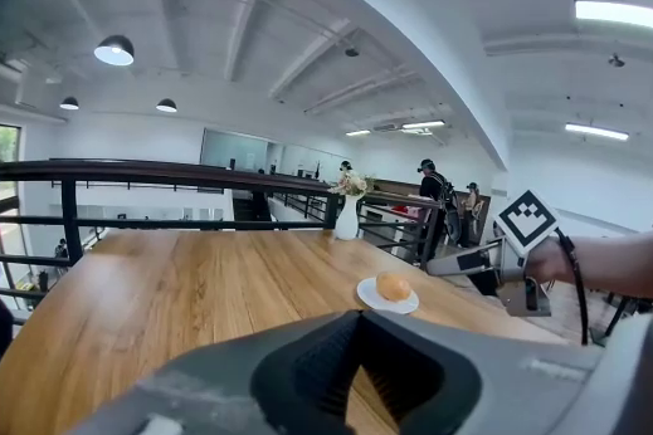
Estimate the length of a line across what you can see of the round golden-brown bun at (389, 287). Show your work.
Real size ≈ 7.8 cm
Endpoints: (376, 287), (410, 287)
Size in pixels = 410 − 376 = 34 px
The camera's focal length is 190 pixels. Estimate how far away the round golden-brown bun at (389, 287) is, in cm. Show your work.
Depth = focal length × real size / size in pixels = 190 × 7.8 / 34 = 43.6 cm
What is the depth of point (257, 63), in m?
3.336
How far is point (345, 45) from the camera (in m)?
2.301
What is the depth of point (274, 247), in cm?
58.2
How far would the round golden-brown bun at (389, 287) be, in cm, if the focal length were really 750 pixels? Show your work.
Depth = focal length × real size / size in pixels = 750 × 7.8 / 34 = 172.1 cm
